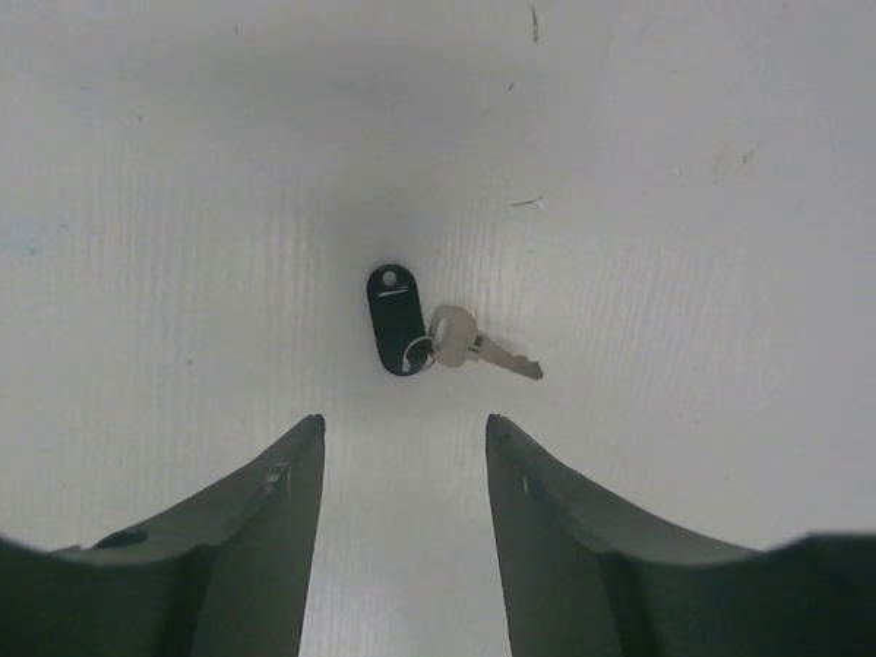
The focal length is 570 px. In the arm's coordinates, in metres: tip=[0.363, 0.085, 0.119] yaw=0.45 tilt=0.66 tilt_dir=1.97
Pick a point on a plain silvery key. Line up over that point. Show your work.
Plain silvery key: pixel (458, 344)
Spot straight below the gripper: (397, 347)
Gap right in the picture: about 0.027 m
Gap up in the picture: about 0.000 m
Picture right, in the arm's axes = (cos(yaw), sin(yaw)) = (cos(0.45), sin(0.45)) = (0.900, 0.435)
Picture up, in the arm's axes = (-sin(yaw), cos(yaw)) = (-0.435, 0.900)
Move = gap right * picture right + gap up * picture up = 0.027 * (0.900, 0.435) + 0.000 * (-0.435, 0.900) = (0.024, 0.012) m
Goal = tip + move = (0.363, 0.085) + (0.024, 0.012) = (0.387, 0.097) m
Distance to move = sqrt(0.024^2 + 0.012^2) = 0.027 m
Lined up to begin with (within 0.02 m)? 0.027 >= 0.02, so no
